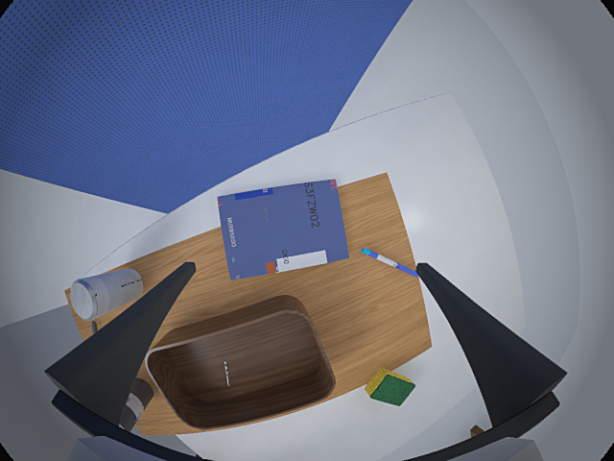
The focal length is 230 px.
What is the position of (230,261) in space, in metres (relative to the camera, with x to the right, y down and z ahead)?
(-0.113, 0.046, 0.330)

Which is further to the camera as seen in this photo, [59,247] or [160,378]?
[59,247]

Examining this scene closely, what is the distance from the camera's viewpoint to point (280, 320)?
345mm

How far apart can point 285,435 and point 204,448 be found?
189mm

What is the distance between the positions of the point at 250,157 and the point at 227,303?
0.805m

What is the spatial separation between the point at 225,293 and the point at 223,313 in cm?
3.4

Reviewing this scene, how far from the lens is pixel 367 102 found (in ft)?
4.367

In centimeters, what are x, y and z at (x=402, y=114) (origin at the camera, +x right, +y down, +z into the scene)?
(19.2, -23.2, 39.9)

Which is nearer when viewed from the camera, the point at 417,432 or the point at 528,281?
the point at 417,432

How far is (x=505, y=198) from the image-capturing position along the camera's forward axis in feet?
5.063

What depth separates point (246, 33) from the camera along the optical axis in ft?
1.024

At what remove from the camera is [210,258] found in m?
0.334

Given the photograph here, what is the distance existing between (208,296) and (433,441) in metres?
2.669

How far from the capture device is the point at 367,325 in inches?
14.65

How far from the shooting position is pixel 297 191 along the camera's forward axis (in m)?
0.350

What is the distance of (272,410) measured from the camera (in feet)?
0.896

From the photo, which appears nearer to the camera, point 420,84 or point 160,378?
point 160,378

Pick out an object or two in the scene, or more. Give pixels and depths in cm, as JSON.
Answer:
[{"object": "book", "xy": [282, 229], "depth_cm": 34.4}, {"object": "pen", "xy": [389, 261], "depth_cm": 37.2}, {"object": "sponge", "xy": [389, 387], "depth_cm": 34.1}, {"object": "bin", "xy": [253, 358], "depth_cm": 33.6}, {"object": "can", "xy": [105, 292], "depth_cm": 20.6}]
